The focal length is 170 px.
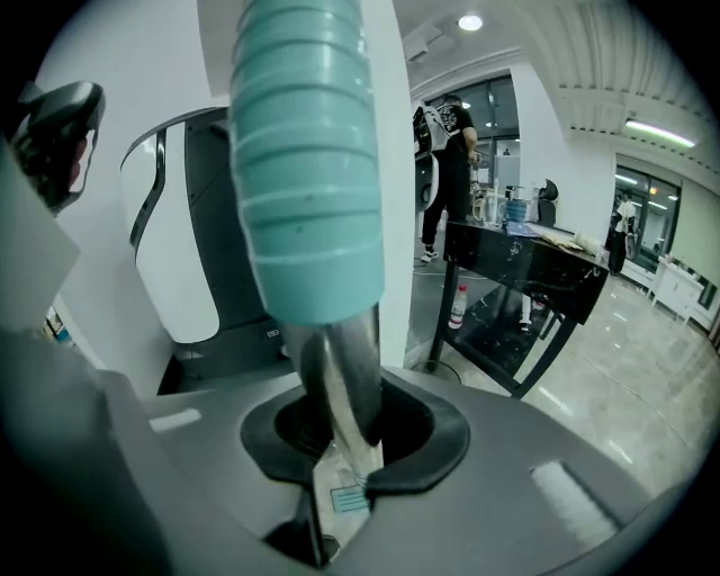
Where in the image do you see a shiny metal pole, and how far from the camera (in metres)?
(338, 371), 0.065 metres

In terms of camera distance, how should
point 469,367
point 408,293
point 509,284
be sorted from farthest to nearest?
point 469,367
point 509,284
point 408,293

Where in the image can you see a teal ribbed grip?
(305, 168)

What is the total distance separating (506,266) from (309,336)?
1.787ft

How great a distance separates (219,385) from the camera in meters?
0.535

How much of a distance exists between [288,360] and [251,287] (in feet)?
1.201

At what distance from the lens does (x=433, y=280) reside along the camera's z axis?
47.04 inches

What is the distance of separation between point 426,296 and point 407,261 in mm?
919

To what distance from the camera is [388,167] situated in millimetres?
152

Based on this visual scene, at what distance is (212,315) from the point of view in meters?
0.473

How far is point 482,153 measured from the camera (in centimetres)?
364.3

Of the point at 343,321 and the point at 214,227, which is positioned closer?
the point at 343,321

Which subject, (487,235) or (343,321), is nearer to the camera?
(343,321)

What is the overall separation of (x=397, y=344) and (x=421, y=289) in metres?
0.893

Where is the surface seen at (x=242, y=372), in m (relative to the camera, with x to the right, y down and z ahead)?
(-0.511, 0.403, 0.602)

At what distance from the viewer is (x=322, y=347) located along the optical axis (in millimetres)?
63

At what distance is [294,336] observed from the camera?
0.064 metres

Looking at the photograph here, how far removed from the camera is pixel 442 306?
64.7 cm

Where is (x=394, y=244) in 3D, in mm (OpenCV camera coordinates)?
(41, -43, 197)
